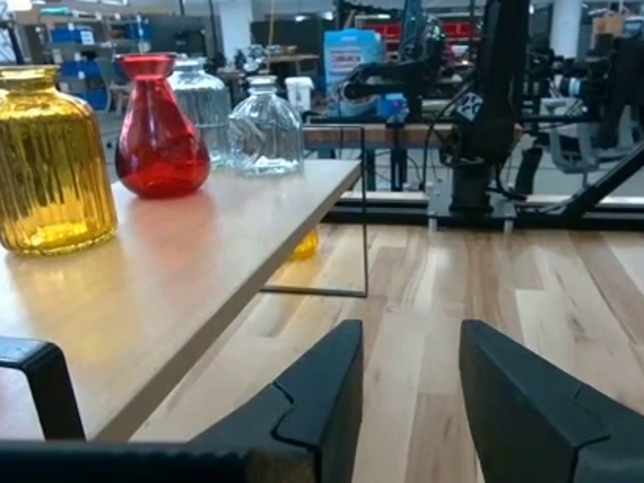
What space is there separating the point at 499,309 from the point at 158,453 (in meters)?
0.500

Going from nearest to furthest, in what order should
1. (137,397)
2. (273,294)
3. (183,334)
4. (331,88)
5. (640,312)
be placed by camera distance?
1. (137,397)
2. (183,334)
3. (640,312)
4. (273,294)
5. (331,88)

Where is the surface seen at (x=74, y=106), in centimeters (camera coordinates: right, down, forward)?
(-12.9, -7.1, 28.2)

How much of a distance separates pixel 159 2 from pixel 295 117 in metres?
4.529

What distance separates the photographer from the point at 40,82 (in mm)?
271

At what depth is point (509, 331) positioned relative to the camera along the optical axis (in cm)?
45.5

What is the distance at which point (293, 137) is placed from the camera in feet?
1.511

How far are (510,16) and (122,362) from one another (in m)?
0.603

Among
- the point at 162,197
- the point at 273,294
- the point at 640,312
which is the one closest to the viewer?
the point at 162,197

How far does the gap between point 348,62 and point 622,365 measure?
1.934 meters

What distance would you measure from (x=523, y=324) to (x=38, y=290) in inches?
15.42

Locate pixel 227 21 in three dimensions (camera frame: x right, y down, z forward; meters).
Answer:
(-0.806, -1.908, 4.550)

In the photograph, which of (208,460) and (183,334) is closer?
(208,460)

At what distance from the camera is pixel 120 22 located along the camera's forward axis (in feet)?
14.422

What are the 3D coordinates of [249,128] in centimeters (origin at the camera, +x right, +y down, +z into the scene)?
(-6.1, -9.7, 45.0)

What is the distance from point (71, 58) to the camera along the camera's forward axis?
14.587 ft

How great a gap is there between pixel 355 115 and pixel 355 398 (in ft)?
6.603

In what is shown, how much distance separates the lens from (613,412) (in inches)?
2.45

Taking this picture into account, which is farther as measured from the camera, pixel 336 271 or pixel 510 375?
pixel 336 271

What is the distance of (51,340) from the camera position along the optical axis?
7.99 inches

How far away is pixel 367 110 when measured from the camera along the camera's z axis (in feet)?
6.594

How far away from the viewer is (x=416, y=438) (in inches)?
13.28

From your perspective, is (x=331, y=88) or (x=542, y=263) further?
(x=331, y=88)
